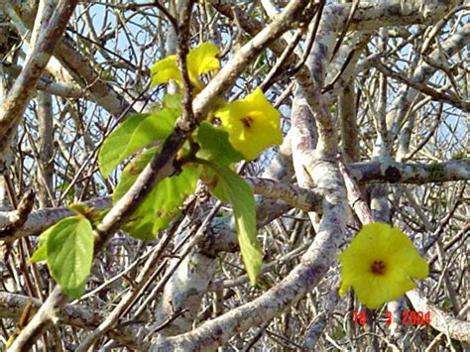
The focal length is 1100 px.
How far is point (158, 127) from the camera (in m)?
0.689
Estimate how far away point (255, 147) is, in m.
0.725
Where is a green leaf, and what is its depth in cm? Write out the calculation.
Location: (243, 218)
Opposite edges: (228, 168), (255, 284)
Apparent span = √((255 - 228)² + (284 - 168)²) = 119 px
True span ≈ 7.5 cm
Depth = focal length × true span / apparent span = 1100 × 7.5 / 119 = 69.3 cm
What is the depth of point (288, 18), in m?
0.648
